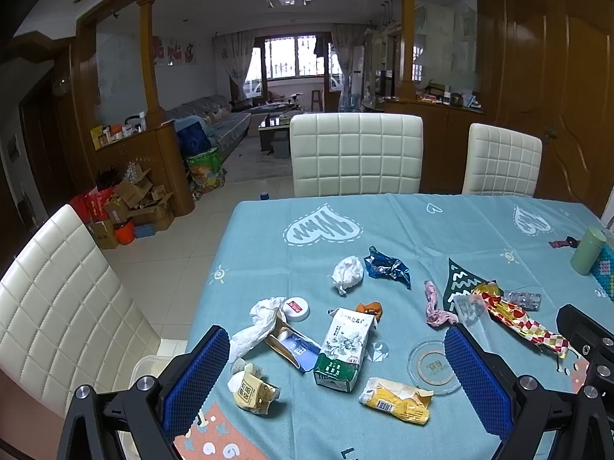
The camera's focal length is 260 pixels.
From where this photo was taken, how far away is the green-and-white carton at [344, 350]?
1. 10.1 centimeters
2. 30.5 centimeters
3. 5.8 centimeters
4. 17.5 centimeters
2
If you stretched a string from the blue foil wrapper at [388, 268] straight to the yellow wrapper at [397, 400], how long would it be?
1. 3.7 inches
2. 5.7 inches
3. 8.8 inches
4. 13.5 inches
3
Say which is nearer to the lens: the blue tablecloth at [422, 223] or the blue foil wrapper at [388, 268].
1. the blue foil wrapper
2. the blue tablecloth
1
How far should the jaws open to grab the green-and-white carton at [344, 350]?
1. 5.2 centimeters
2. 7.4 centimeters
1
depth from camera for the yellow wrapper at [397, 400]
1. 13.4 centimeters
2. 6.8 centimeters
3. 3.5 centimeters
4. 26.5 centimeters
4
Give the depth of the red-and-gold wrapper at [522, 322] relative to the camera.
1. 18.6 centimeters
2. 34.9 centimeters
2
